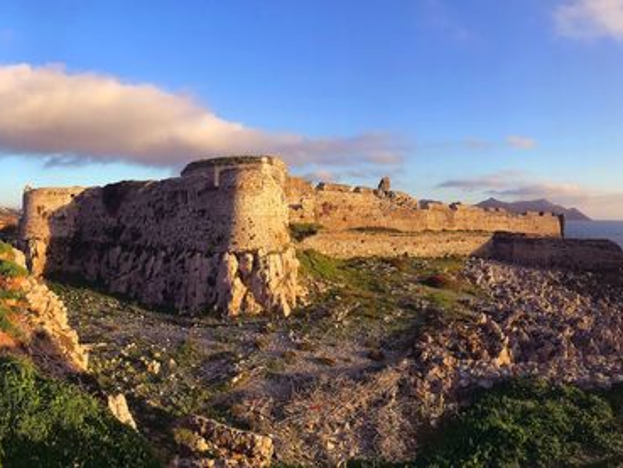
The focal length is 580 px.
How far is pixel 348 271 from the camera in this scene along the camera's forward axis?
40604 millimetres

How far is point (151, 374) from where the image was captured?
21103 mm

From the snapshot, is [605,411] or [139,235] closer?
[605,411]

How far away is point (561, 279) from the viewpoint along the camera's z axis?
50.3 meters

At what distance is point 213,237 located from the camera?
107ft

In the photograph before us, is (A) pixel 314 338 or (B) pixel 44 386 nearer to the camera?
(B) pixel 44 386

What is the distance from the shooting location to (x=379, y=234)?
4960 centimetres

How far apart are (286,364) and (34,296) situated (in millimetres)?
9663

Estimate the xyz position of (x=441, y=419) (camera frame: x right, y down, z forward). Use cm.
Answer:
(421, 600, 1840)

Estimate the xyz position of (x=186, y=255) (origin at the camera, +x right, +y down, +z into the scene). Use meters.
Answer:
(-6.95, 1.23, 33.05)

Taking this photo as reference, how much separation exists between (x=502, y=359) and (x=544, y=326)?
6.02 meters

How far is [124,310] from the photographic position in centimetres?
3098

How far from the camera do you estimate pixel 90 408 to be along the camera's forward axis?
1315 centimetres

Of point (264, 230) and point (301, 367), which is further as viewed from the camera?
point (264, 230)

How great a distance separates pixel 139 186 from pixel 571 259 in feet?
143

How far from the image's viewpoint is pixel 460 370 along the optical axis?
70.8ft

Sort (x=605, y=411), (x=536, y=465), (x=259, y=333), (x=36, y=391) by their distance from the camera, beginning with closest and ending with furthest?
(x=36, y=391)
(x=536, y=465)
(x=605, y=411)
(x=259, y=333)

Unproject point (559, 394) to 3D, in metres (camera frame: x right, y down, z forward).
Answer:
(8.47, 5.48, 19.13)

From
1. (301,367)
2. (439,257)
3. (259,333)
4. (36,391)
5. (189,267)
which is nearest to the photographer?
(36,391)

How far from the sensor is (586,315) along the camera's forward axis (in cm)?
3501

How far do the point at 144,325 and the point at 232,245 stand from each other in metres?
6.43

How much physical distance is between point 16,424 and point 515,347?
2144 cm

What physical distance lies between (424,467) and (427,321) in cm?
1408
